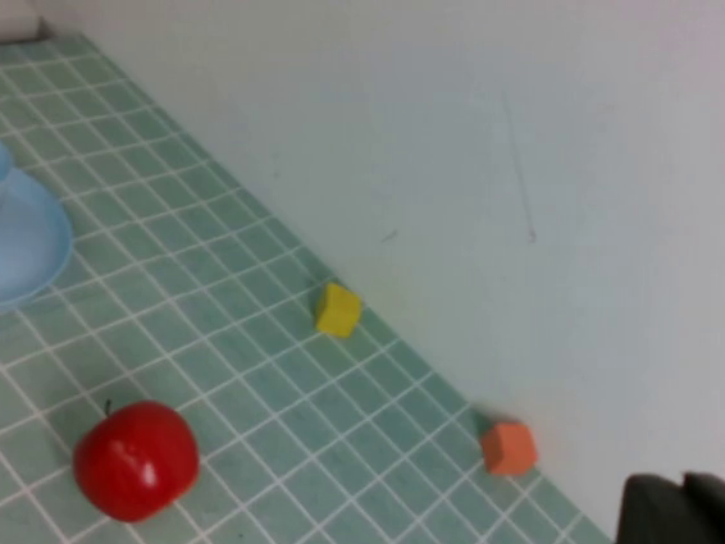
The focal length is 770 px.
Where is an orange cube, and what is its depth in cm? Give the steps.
Pixel: (509, 448)
Edge pixels: (504, 423), (514, 474)
Size in pixels = √((514 − 504)² + (474 − 423)²) = 52 px
Actual size ≈ 4.9 cm
Depth = focal length × actual size / size in pixels = 770 × 4.9 / 52 = 72.6 cm
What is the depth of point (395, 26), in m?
0.62
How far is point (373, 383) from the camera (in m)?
0.74
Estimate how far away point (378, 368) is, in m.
0.75
